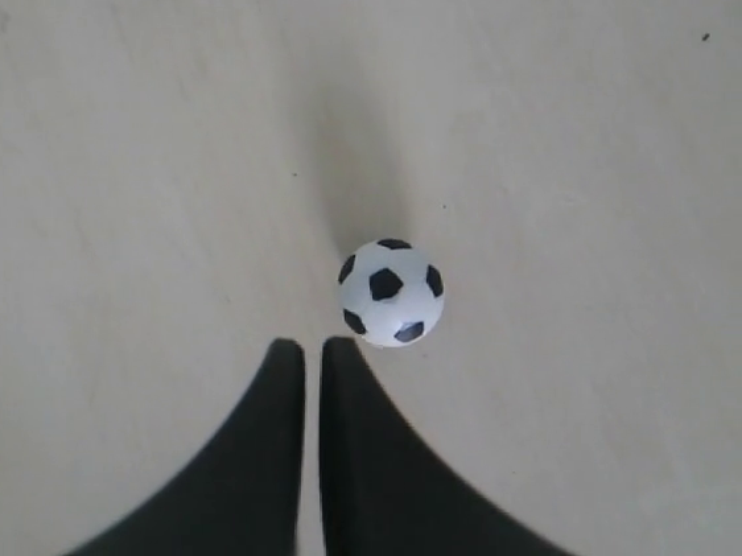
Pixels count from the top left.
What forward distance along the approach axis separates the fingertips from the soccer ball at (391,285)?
2.9 inches along the approach axis.
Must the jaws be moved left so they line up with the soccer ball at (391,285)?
nope
